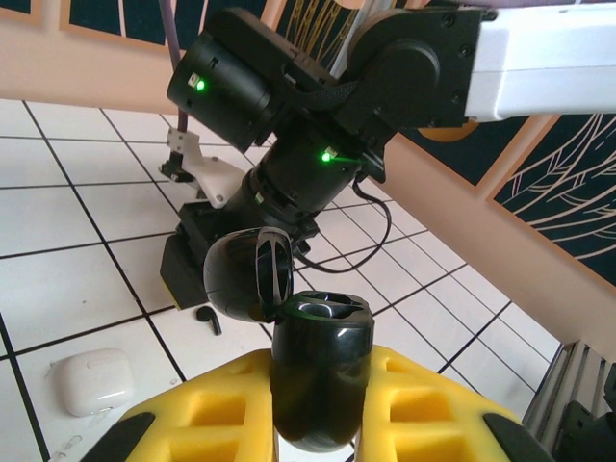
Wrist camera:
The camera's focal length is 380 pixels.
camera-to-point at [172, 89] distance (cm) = 21.8
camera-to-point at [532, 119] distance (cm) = 68.7
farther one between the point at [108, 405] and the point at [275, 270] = point at [108, 405]
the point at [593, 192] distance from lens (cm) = 64.3
